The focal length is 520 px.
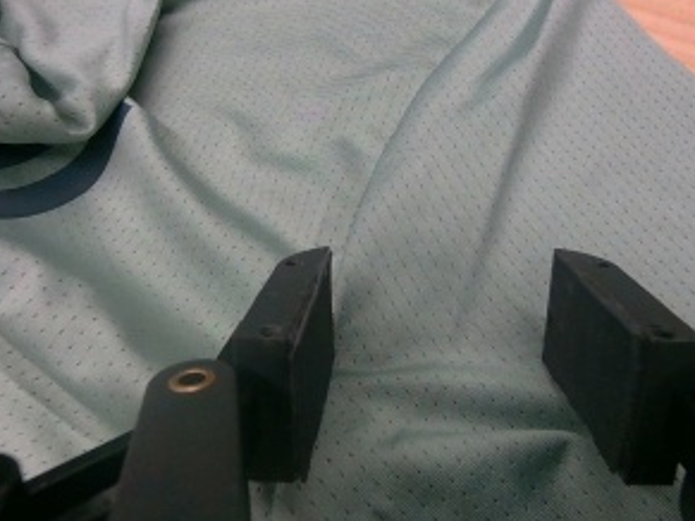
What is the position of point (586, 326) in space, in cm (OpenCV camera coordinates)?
(3.8, 1.1, 8.0)

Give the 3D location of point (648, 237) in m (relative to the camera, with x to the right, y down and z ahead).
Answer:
(0.069, -0.005, 0.112)

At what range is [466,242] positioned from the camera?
113mm

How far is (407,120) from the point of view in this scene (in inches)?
5.34

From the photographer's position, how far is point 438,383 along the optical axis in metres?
0.096

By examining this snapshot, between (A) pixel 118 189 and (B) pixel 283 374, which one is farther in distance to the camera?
(A) pixel 118 189

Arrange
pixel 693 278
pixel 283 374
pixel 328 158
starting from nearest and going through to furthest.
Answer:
1. pixel 283 374
2. pixel 693 278
3. pixel 328 158

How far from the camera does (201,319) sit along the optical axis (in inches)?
4.37

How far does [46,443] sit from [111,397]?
0.043 feet

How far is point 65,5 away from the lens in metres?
0.177

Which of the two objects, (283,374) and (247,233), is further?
(247,233)

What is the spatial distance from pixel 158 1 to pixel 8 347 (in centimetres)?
11.5

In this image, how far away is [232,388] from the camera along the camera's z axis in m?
0.067

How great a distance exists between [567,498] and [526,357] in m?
0.026

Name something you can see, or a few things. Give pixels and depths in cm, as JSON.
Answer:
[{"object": "shirt", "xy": [464, 149], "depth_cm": 12.7}]

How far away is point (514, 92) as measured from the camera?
0.445ft

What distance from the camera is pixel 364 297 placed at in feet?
0.356

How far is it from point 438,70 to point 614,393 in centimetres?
10.6
